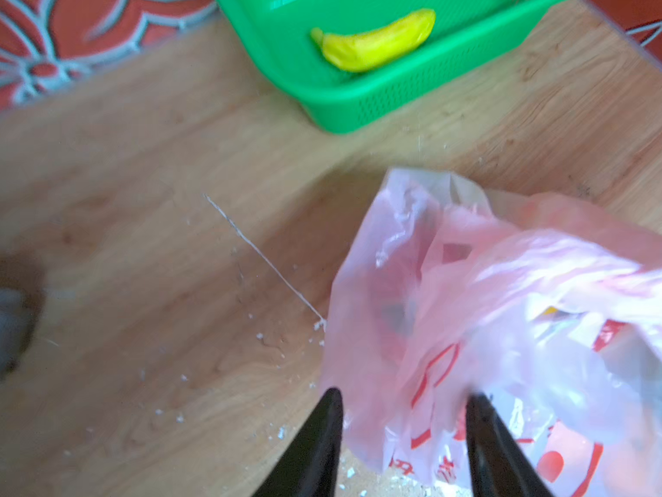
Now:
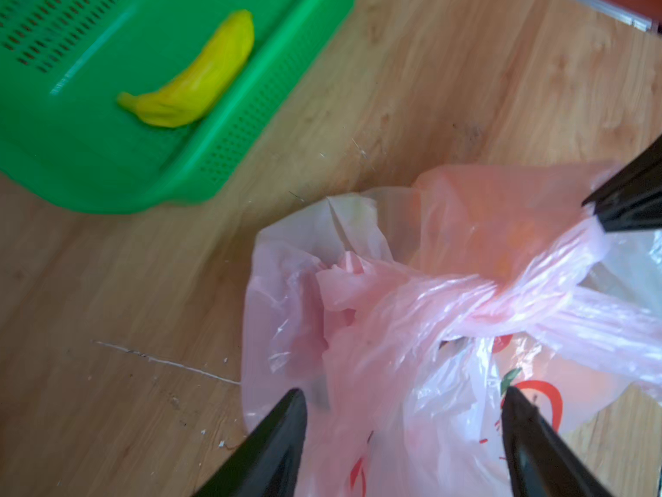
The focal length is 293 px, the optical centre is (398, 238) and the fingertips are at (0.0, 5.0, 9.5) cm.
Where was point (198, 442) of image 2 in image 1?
[242, 323]
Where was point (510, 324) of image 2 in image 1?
[640, 310]
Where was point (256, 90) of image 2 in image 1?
[421, 68]
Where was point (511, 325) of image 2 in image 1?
[638, 313]
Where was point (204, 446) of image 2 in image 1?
[245, 329]
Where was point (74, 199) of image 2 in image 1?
[270, 66]
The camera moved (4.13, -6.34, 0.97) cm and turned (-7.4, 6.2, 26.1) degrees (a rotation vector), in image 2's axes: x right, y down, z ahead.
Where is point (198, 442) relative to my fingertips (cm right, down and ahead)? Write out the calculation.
Match in image 1: (242, 323)
Lens distortion: small, but non-square pixels can throw off triangulation
Depth by eye ~ 24.7 cm
Right of the camera ~ -17.0 cm
Down from the camera ~ 16.3 cm
Offset = (right, down, depth) - fingertips = (-17.0, 16.3, 24.7) - (0.0, 5.0, 9.5) = (-17.0, 11.3, 15.2) cm
Between the fingers? no
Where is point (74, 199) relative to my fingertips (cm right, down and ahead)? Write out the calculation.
Match in image 1: (270, 66)
Lens distortion: small, but non-square pixels can throw off triangulation
Depth by eye ~ 19.0 cm
Right of the camera ~ -21.2 cm
Down from the camera ~ -2.4 cm
Offset = (right, down, depth) - fingertips = (-21.2, -2.4, 19.0) - (0.0, 5.0, 9.5) = (-21.2, -7.4, 9.5) cm
Between the fingers? no
